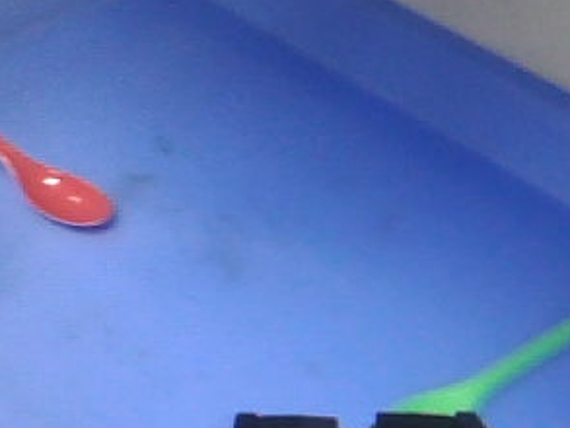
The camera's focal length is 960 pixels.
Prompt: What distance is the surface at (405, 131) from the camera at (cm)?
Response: roughly 37.2 cm

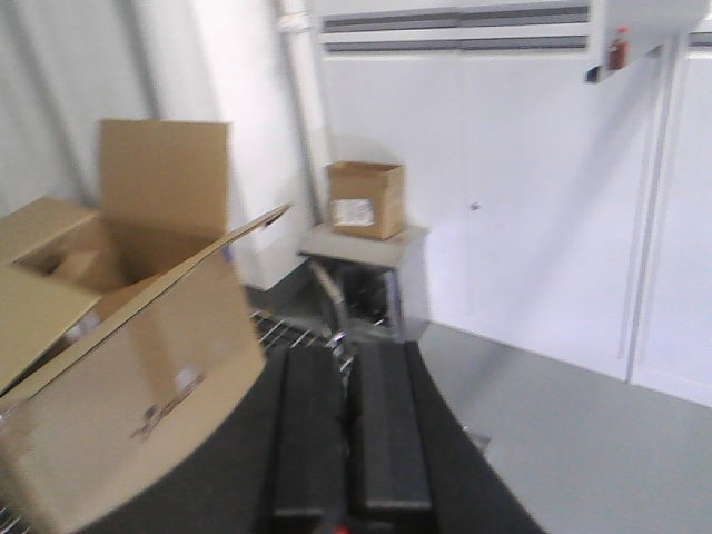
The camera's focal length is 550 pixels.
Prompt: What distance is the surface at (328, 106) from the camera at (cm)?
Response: roughly 157.6 cm

